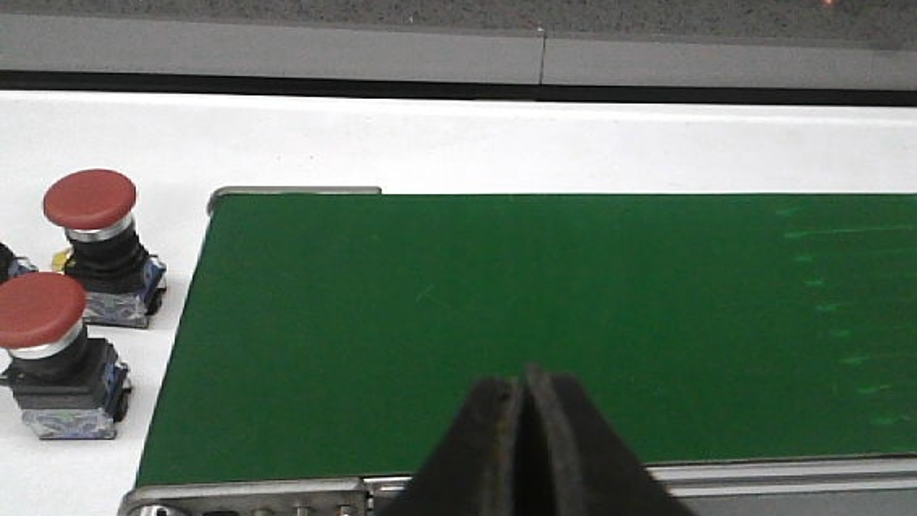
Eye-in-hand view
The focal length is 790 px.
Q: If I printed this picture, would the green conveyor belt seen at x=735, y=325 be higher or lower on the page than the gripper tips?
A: The green conveyor belt seen at x=735, y=325 is higher in the picture.
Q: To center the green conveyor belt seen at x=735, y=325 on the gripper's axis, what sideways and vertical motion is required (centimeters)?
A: Move the gripper 9.6 cm right and 7.9 cm down.
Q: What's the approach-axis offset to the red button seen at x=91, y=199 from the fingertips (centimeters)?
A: Estimated 24.9 cm.
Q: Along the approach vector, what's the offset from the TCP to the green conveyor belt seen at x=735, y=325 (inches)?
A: I'd say 8.3 in.
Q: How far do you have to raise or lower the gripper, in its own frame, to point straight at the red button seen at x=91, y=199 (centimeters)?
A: The up/down move of the end effector in its own frame that lines it up with the red button seen at x=91, y=199 is 3.3 cm down.
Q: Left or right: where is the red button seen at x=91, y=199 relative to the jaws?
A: Going by the photo, left.
